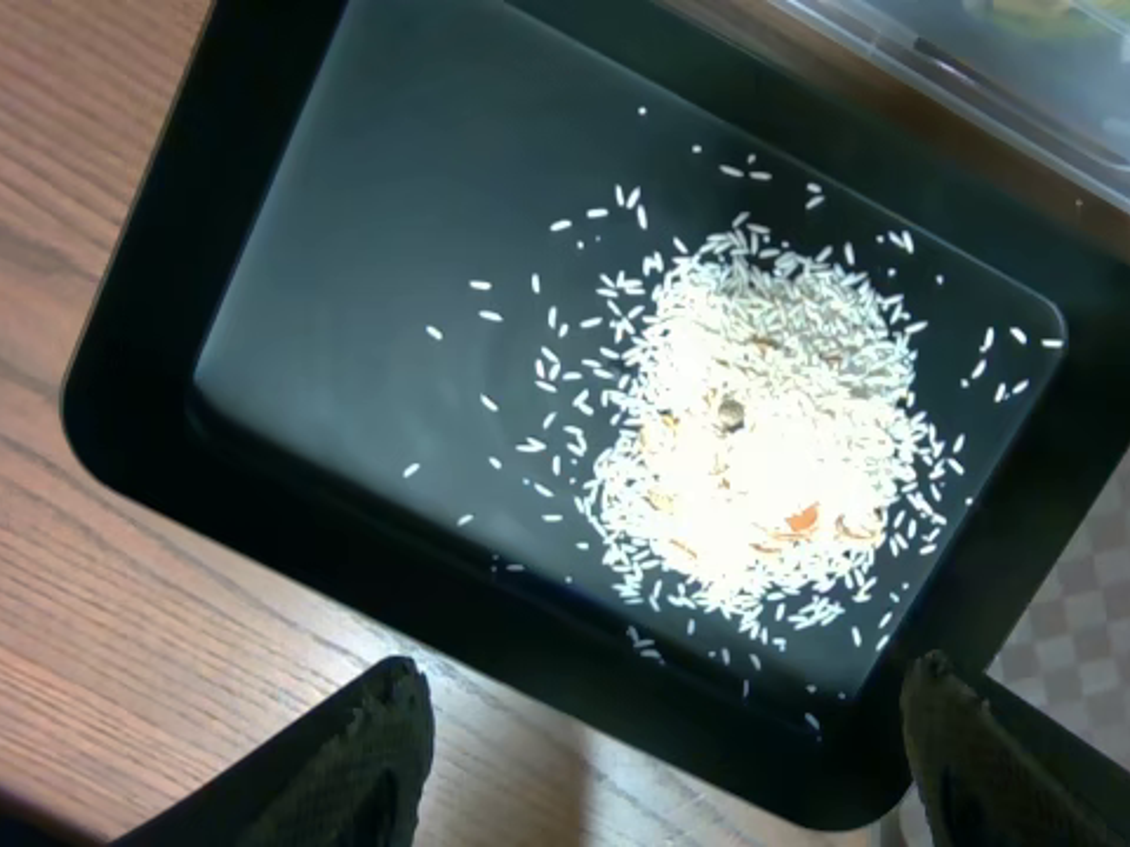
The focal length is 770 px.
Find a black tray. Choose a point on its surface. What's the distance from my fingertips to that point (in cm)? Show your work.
Where the fingertips would meet: pixel (652, 695), depth ≈ 9.5 cm
Black tray: pixel (264, 389), depth ≈ 25.1 cm
Ahead = object depth − fingertip depth = 25.1 − 9.5 = 15.6 cm
Right of the fingertips ≈ -12.9 cm
Down from the fingertips ≈ -4.5 cm
Total distance = √(ahead² + right² + down²) = √(15.6² + (-12.9)² + (-4.5)²) = 20.7 cm
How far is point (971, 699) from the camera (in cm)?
8.0
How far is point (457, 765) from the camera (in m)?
0.275
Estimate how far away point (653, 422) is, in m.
0.247
